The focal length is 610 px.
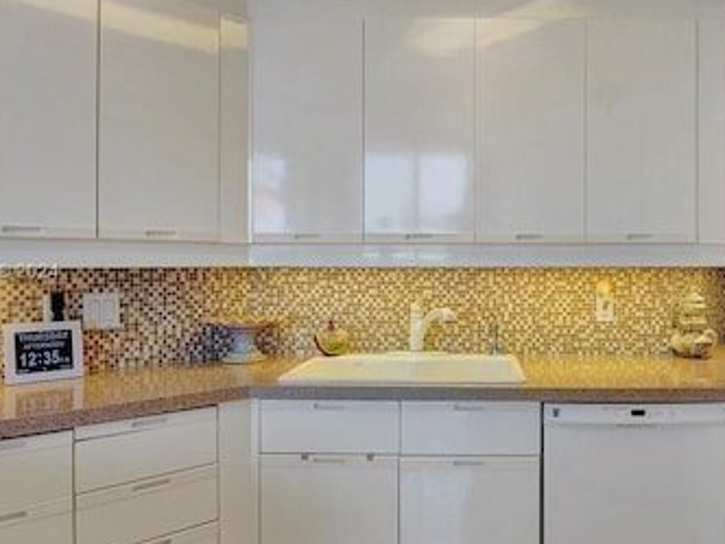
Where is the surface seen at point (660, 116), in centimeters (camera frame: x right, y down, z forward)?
(110, -57, 209)

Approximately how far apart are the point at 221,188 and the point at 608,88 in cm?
145

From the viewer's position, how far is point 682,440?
5.78 feet

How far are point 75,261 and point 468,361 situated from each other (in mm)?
1365

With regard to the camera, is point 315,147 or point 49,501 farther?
point 315,147

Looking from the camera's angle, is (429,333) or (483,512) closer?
(483,512)

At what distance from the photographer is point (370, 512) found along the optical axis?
198cm

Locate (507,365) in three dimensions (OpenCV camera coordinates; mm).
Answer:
(544, 343, 2186)

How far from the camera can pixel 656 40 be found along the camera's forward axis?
2.09 meters

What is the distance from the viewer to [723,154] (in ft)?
6.72

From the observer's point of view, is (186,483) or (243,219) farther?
(243,219)

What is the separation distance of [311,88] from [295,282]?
79cm

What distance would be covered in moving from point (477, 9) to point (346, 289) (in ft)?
3.95

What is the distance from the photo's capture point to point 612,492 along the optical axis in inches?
71.2

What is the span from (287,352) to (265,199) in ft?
2.15

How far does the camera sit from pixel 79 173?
2098mm

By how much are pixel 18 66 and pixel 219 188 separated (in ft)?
2.15

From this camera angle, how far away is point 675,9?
209cm

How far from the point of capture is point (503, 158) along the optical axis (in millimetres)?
2186

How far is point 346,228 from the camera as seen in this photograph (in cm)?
230

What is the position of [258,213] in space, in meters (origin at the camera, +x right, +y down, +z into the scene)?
(-0.35, -0.22, 2.37)
